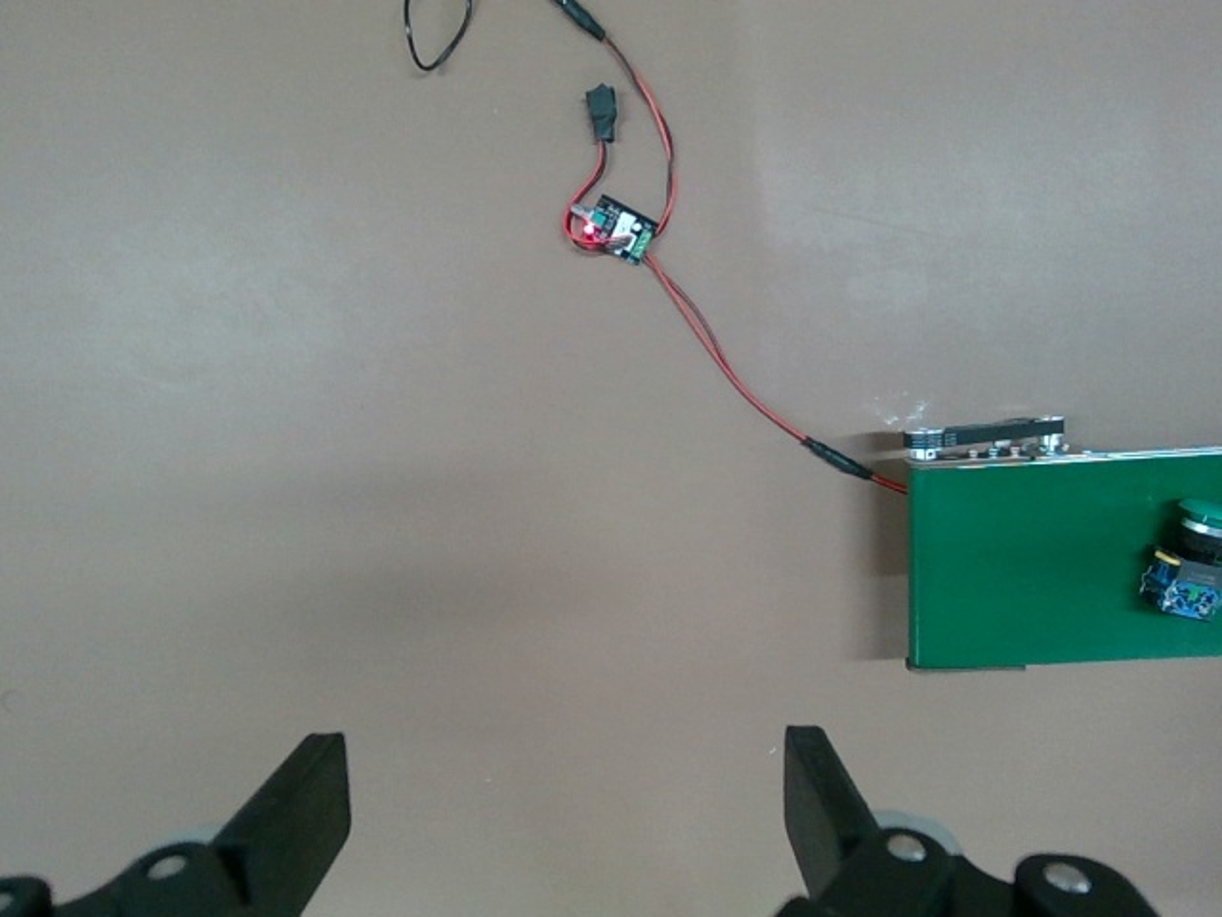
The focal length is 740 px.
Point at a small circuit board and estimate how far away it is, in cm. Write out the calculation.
Pixel: (625, 230)
Edges: (586, 212), (649, 245)
Size in the image = √((649 − 586)² + (245 − 212)²) = 71 px
Physical size ≈ 5.3 cm
Depth = focal length × physical size ÷ size in the image = 740 × 5.3 ÷ 71 = 55.2 cm
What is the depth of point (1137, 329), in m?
0.555
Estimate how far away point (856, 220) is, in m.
0.554
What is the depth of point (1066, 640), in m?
0.527
